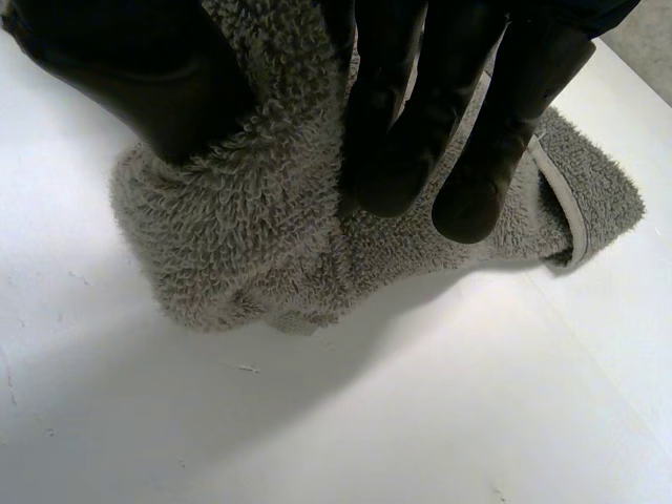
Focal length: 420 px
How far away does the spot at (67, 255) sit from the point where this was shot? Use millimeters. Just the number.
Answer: 222
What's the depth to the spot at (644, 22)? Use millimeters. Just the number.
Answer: 576
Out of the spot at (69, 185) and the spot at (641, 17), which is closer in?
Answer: spot at (69, 185)
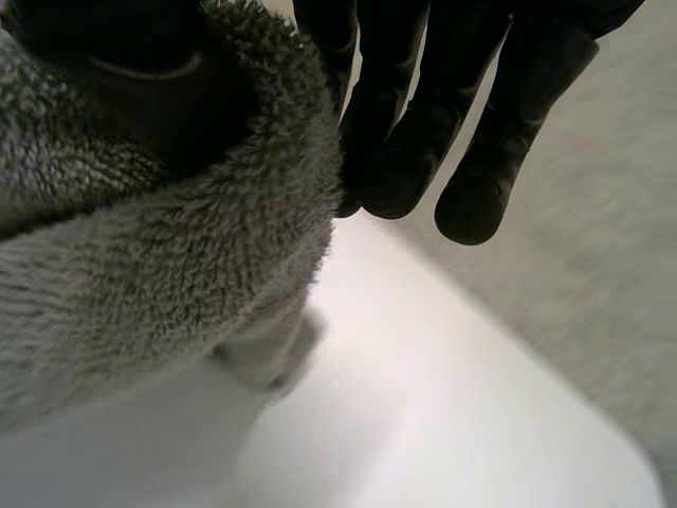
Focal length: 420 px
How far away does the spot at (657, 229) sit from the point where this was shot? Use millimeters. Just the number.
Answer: 568
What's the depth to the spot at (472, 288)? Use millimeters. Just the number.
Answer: 708
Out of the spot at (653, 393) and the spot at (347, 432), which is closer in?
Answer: spot at (347, 432)
